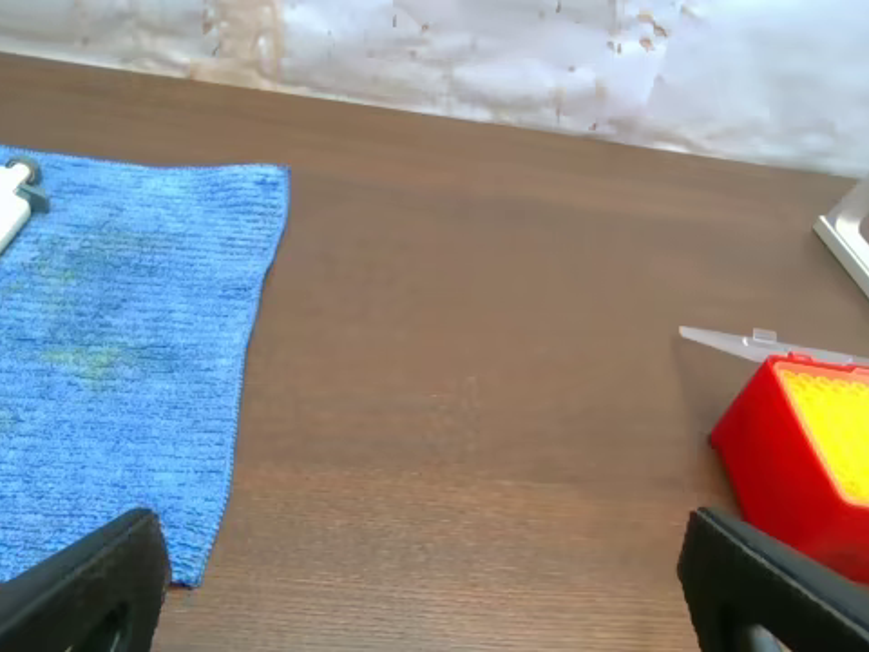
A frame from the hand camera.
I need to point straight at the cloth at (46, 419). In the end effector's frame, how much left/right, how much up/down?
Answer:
Move 171 millimetres to the left and 78 millimetres down.
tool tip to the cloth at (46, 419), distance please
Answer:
About 230 millimetres from the cloth.
